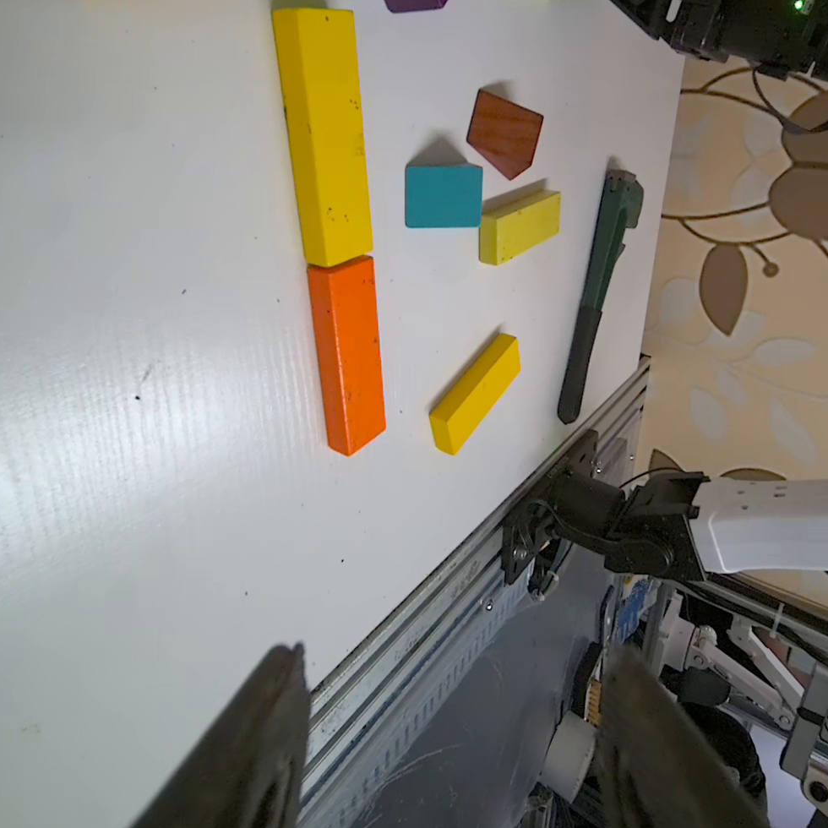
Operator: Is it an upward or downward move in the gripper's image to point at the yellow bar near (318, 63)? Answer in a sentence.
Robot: From the wrist cam's viewpoint, getting the tool on the yellow bar near (318, 63) means going up.
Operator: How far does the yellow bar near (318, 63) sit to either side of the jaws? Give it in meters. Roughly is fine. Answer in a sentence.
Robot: For the fingers to line up with the yellow bar near (318, 63), the hand should shift 0.05 metres to the left.
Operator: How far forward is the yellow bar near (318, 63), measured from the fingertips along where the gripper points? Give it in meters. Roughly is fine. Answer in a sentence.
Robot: The forward offset of the yellow bar near (318, 63) from the gripper's fingertips along the approach axis is 0.18 metres.
